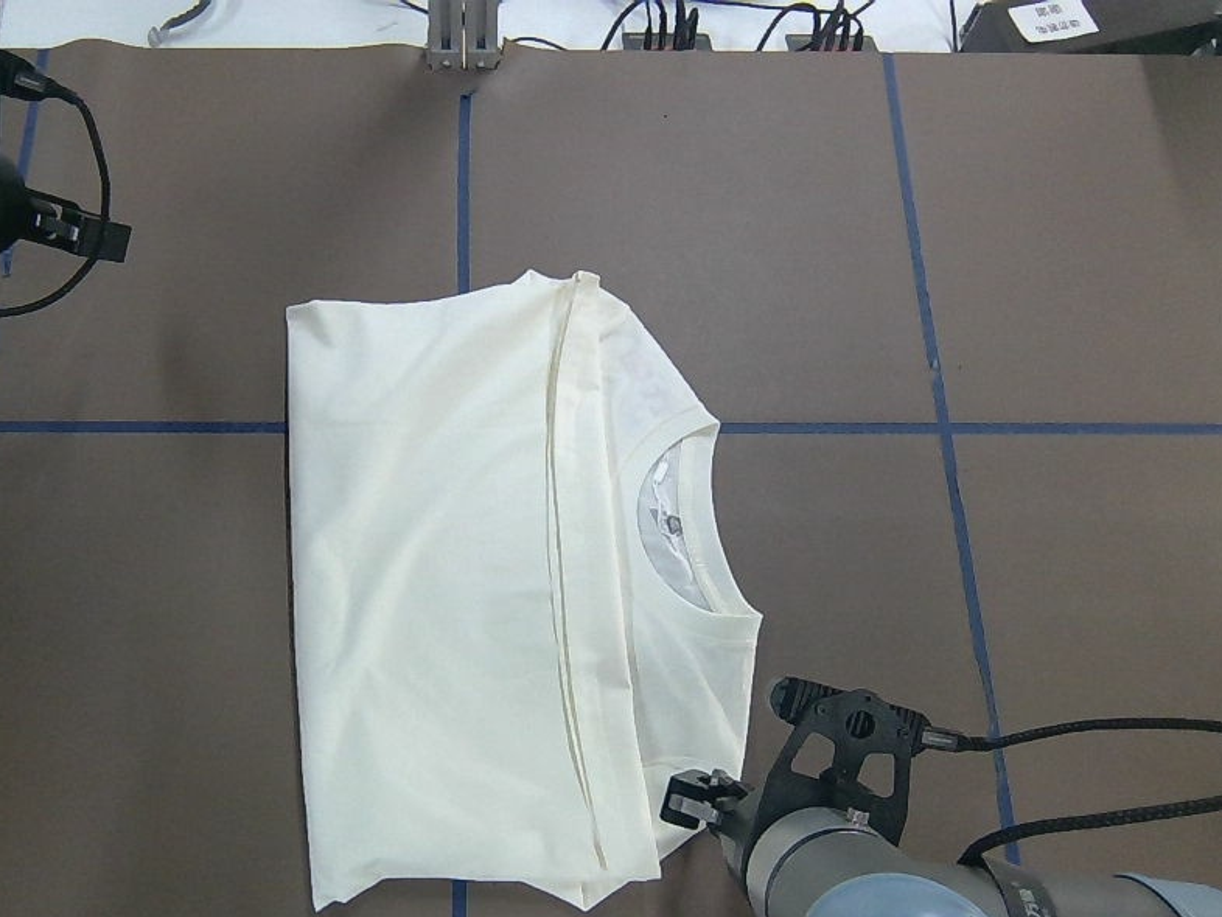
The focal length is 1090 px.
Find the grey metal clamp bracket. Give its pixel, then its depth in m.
(462, 34), 0.991 m
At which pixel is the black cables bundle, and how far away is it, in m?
(834, 27), 1.123 m
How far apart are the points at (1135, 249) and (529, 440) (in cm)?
58.0
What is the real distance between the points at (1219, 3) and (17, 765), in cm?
137.3
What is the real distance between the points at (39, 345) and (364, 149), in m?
0.338
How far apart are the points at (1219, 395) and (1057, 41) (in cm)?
41.2
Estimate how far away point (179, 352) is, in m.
0.926
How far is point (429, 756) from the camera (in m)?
0.786
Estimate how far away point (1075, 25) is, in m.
1.102
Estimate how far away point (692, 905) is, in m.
0.766
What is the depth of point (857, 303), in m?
0.946
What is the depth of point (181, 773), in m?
0.796
